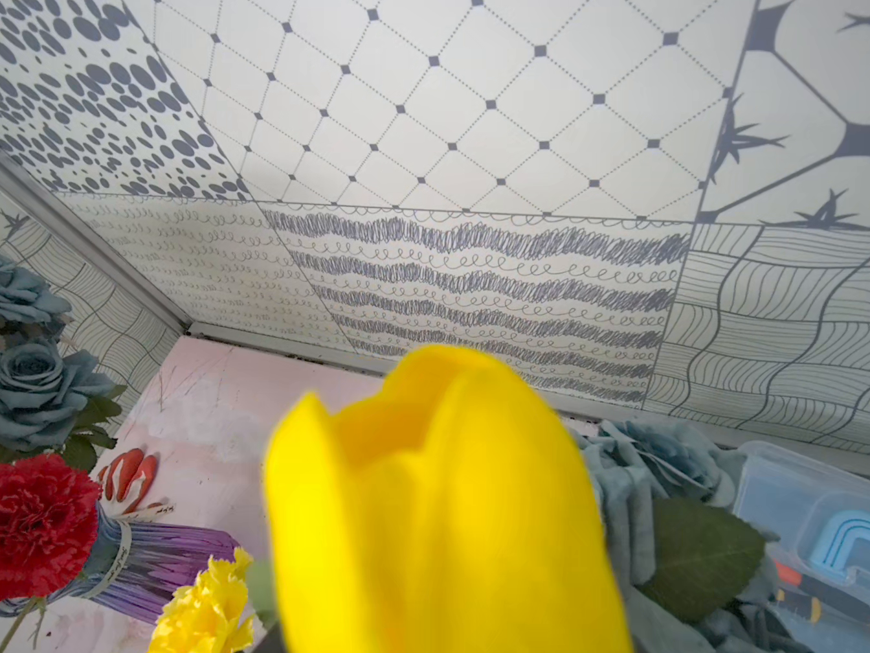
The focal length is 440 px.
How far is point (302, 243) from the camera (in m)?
0.49
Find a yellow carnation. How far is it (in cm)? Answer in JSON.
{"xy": [205, 632], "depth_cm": 16.1}
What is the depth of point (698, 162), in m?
0.27
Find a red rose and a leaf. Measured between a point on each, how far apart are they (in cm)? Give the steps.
Red rose: at (15, 522), depth ~ 23.1 cm
Leaf: at (710, 549), depth ~ 14.0 cm
Difference in the image plane ~ 31.4 cm
Depth difference = 23.1 - 14.0 = 9.1 cm
Distance = sqrt(difference in the image plane**2 + depth difference**2) = sqrt(31.4**2 + 9.1**2) = 32.7 cm
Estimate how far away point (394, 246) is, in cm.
43.7
